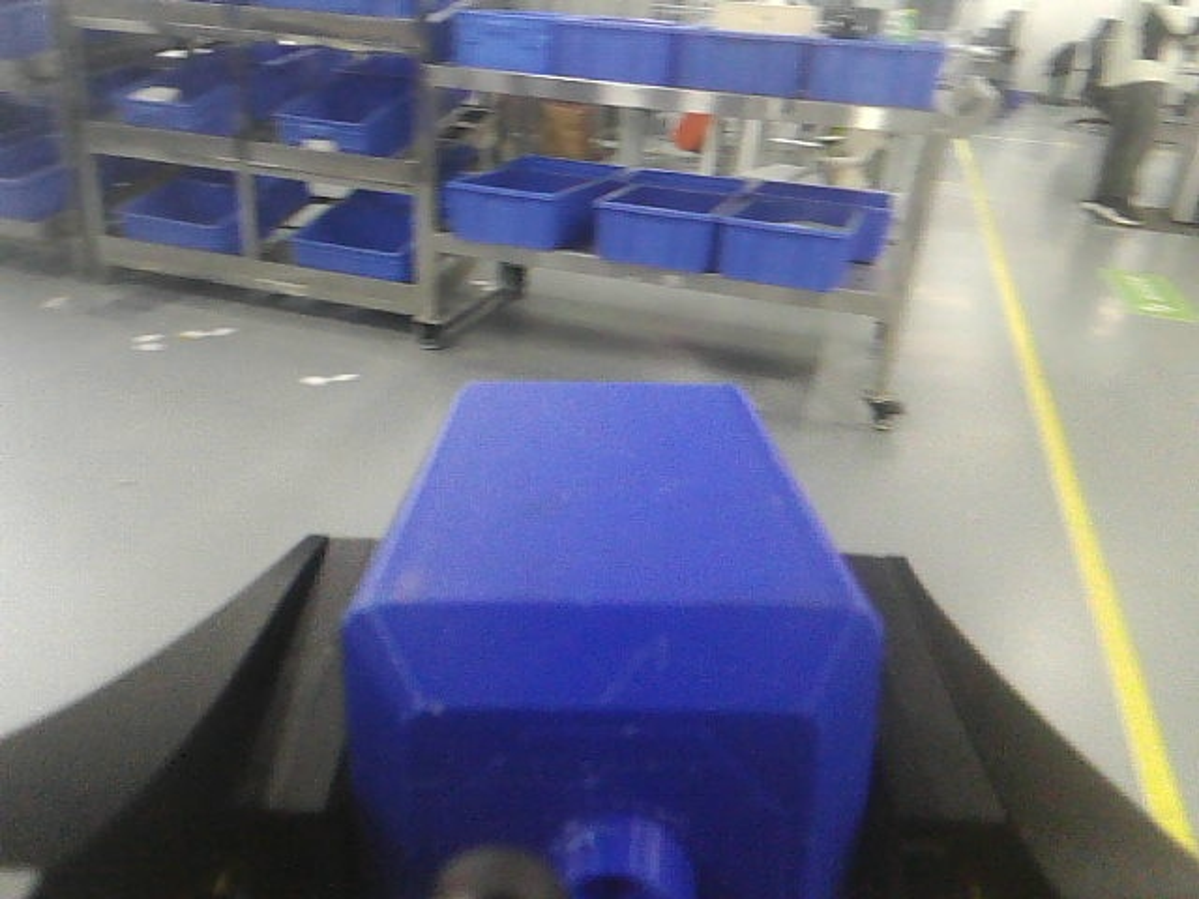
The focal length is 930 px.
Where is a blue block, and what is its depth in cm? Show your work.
Position in the image: (613, 635)
Edge pixels: (343, 641), (881, 641)
Apparent span = 881 - 343 = 538 px
True span ~ 4.5 cm
Depth = focal length * true span / apparent span = 930 * 4.5 / 538 = 7.8 cm
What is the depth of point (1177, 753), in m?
1.53
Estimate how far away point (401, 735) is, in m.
0.07
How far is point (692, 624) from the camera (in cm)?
7.7
